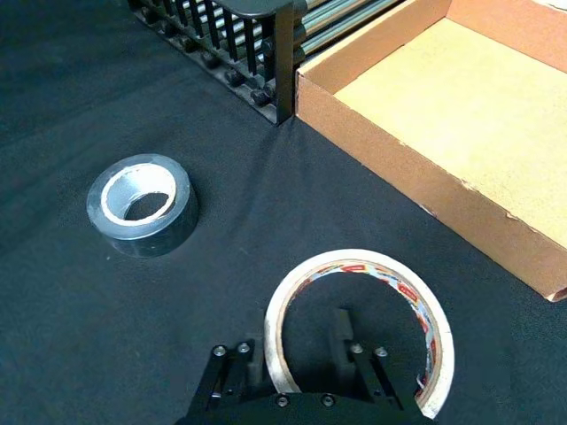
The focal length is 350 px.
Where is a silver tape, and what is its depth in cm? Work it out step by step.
Location: (151, 238)
Opposite edges: (107, 240), (184, 168)
Size in pixels = sqrt((184 - 107)**2 + (240 - 168)**2) = 105 px
Real size ~ 5.8 cm
Depth = focal length * real size / size in pixels = 350 * 5.8 / 105 = 19.3 cm
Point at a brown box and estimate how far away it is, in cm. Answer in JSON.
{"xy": [426, 98], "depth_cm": 26.9}
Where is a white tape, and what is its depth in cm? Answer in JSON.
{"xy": [389, 271], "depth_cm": 18.9}
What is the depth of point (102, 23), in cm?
33.4
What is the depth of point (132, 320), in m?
0.18
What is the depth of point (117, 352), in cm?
17.6
